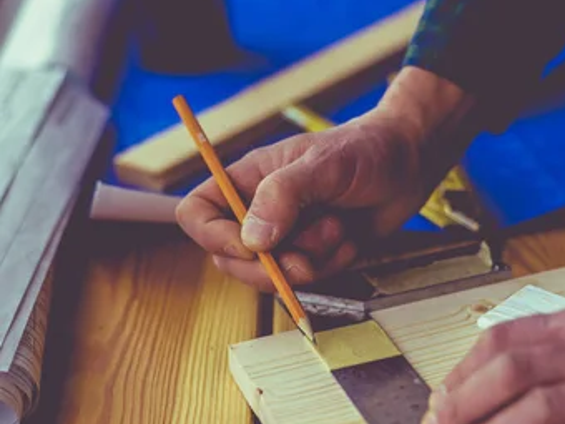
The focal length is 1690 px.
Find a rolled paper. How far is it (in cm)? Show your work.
Location: (132, 205)
Edge pixels: (92, 202), (175, 210)
Size in pixels = sqrt((175 - 92)^2 + (210 - 202)^2) = 83 px
Real size: about 5.7 cm
Depth = focal length * real size / size in pixels = 1690 * 5.7 / 83 = 116.1 cm
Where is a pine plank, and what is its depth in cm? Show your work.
Location: (265, 102)
Edge pixels: (122, 178), (421, 12)
Size in pixels = sqrt((421 - 122)^2 + (178 - 12)^2) = 342 px
Real size: about 26.3 cm
Depth = focal length * real size / size in pixels = 1690 * 26.3 / 342 = 130.0 cm
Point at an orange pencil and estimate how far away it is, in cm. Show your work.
Location: (241, 213)
Edge pixels: (176, 97), (313, 341)
Size in pixels = sqrt((313 - 176)^2 + (341 - 97)^2) = 280 px
Real size: about 17.9 cm
Depth = focal length * real size / size in pixels = 1690 * 17.9 / 280 = 108.0 cm
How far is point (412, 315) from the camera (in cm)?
101.3
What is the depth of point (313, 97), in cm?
131.2
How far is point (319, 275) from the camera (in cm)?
106.5
